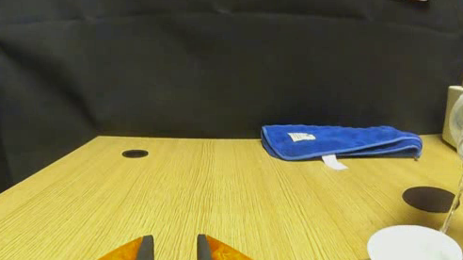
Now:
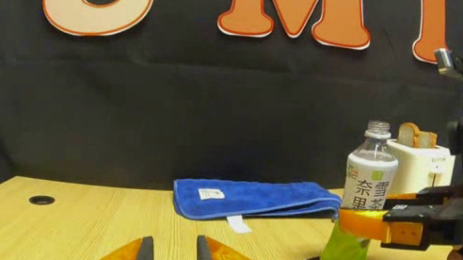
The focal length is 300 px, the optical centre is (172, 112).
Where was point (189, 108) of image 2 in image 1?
[276, 56]
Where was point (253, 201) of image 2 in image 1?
[343, 141]
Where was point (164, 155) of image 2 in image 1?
[254, 101]
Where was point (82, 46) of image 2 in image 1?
[163, 1]
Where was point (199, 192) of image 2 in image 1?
[290, 135]
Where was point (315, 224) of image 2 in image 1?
[402, 163]
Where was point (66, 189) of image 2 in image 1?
[154, 143]
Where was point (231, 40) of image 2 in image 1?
out of view
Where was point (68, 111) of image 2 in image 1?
[156, 65]
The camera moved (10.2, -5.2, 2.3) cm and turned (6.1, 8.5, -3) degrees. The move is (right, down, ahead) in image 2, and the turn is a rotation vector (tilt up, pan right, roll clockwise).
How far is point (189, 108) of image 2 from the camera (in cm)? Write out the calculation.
Same point in image 1: (276, 56)
Lens distortion: too large to triangulate
Depth by eye: about 63.9 cm
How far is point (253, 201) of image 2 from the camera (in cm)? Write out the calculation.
Same point in image 1: (343, 141)
Lens distortion: too large to triangulate
Depth by eye: about 56.2 cm
